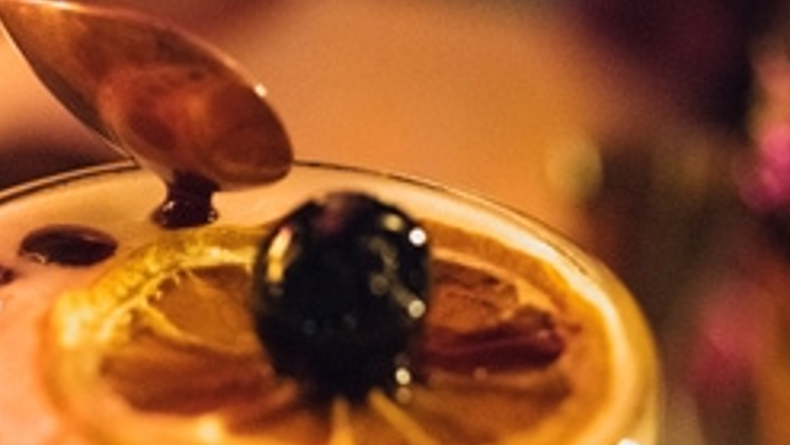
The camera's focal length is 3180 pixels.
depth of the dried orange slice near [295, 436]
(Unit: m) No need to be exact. 0.30 meters, roughly.
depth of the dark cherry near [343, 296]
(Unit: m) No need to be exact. 0.30 meters, roughly.
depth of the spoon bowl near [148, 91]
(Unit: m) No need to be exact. 0.35 meters, roughly.
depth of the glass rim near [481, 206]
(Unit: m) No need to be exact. 0.34 meters, roughly.
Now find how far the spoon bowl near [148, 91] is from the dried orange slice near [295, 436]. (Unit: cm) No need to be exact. That's roughly 6 centimeters.
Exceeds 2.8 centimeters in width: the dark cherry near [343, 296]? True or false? false
